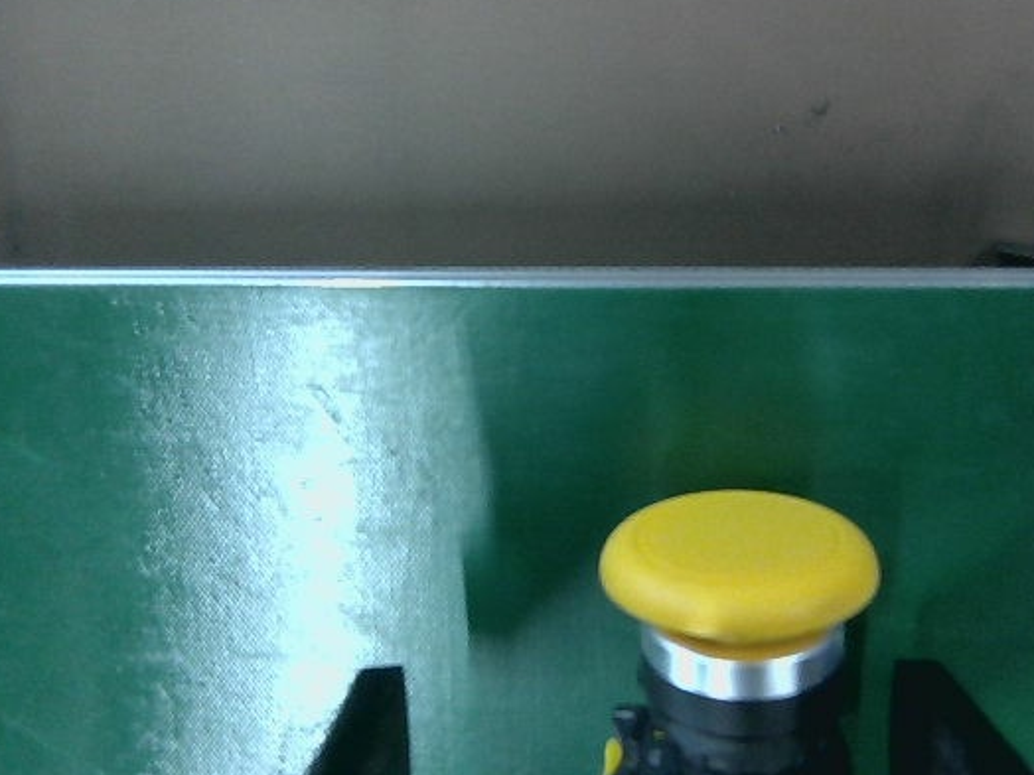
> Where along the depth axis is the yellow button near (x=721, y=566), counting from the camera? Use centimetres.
13.2 centimetres.
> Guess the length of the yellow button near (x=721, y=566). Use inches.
1.6 inches.
